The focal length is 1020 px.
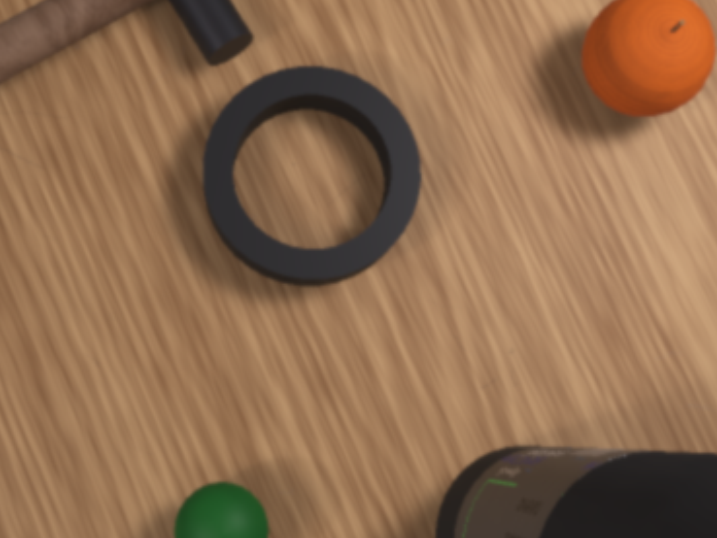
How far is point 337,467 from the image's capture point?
49.2 cm

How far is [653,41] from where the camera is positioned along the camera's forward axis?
0.487 meters

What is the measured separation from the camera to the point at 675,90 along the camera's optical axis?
0.495m

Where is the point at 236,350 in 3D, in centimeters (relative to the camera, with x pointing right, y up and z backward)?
(-6.0, -4.0, -49.4)

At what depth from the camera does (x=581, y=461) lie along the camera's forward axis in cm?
37.1

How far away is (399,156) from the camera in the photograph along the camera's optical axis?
0.496 metres

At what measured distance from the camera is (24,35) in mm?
479

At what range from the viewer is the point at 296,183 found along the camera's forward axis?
0.512 metres

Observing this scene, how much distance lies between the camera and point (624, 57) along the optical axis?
0.492 meters
